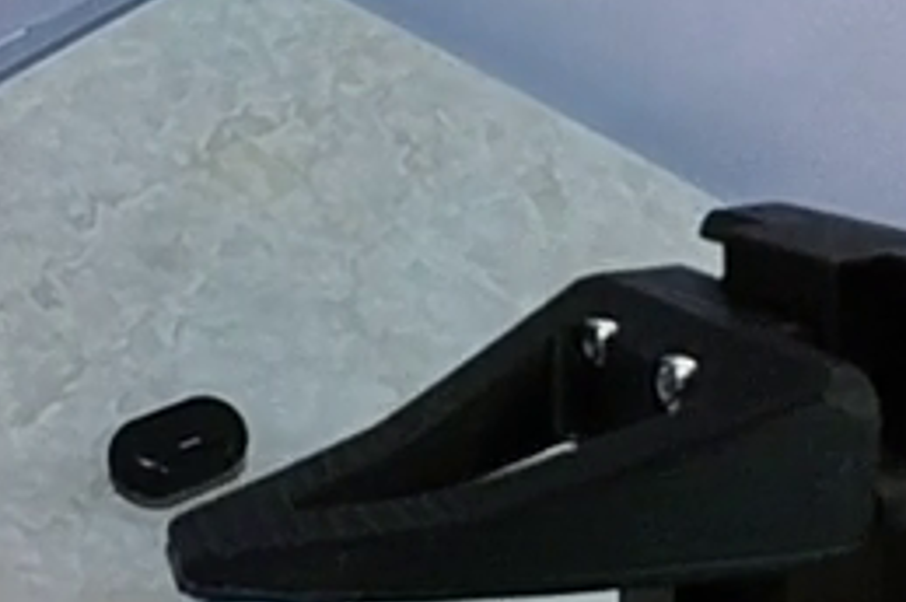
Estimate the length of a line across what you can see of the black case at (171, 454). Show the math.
True size ≈ 6.6 cm
Opposite edges: (109, 480), (246, 425)
Size in the image = √((246 - 109)² + (480 - 425)²) = 148 px
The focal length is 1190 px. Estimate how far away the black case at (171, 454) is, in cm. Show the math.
Depth = focal length · true size / size in the image = 1190 · 6.6 / 148 = 53.1 cm
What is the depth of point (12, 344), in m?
0.545
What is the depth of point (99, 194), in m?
0.643
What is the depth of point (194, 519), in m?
0.138
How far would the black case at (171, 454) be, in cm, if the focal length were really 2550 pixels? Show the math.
Depth = focal length · true size / size in the image = 2550 · 6.6 / 148 = 113.7 cm
